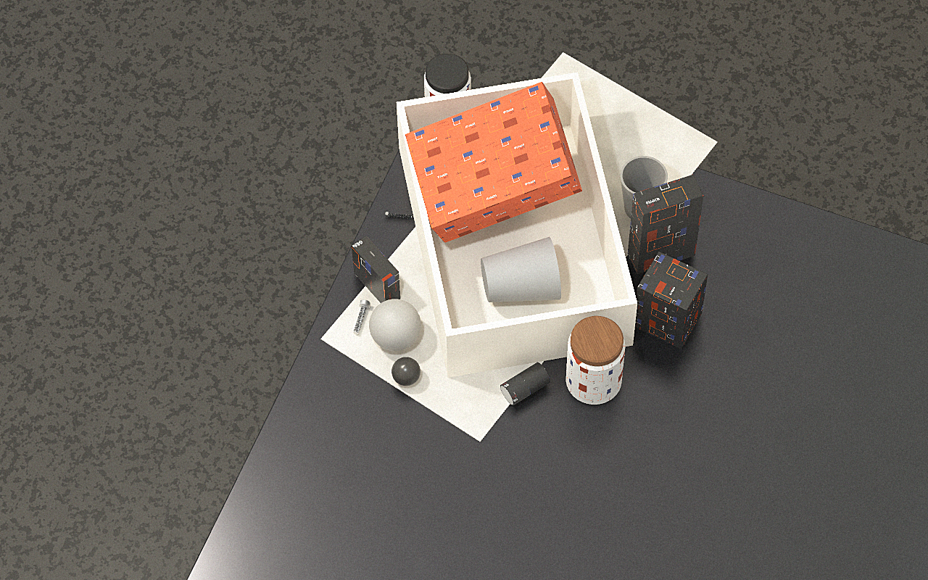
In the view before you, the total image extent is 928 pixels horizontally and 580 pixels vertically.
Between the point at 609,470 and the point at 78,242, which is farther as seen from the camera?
the point at 78,242

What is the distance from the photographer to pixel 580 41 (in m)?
4.546

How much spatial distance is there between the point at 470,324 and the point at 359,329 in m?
0.155

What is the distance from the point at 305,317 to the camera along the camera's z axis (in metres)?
4.268

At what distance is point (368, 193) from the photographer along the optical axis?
14.403ft

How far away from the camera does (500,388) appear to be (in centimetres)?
335.1

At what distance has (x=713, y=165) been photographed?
14.473 feet

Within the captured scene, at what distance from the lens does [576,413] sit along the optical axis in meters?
3.348

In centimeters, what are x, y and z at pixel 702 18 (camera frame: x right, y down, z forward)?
(44.3, -50.4, 456.9)

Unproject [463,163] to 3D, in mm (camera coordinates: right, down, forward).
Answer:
(-1, -173, 3368)

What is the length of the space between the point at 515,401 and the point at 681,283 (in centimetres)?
27.4

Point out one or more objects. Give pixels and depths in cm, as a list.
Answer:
- ball [394,325]: 333.9 cm
- box [493,162]: 335.5 cm

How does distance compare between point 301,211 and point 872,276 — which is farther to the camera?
point 301,211

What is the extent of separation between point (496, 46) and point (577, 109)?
43.04 inches

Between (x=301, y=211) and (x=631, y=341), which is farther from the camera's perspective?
(x=301, y=211)

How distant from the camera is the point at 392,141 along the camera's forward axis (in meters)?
4.444

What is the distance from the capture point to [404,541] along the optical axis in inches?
128.27

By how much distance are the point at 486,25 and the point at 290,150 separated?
0.446m
